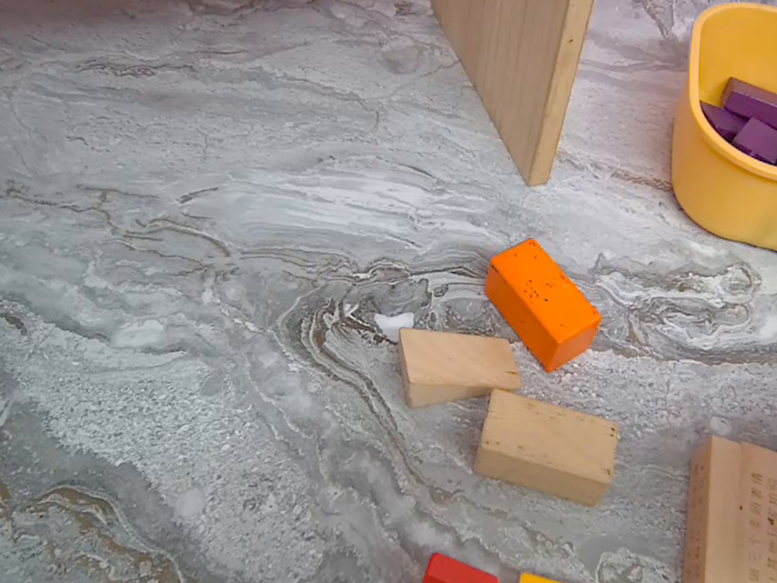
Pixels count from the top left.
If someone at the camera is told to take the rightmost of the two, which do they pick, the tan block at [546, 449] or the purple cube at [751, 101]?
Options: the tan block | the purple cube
the purple cube
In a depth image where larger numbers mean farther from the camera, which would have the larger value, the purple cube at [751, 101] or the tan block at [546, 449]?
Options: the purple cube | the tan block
the purple cube
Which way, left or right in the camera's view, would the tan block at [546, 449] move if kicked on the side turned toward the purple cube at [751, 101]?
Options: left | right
left
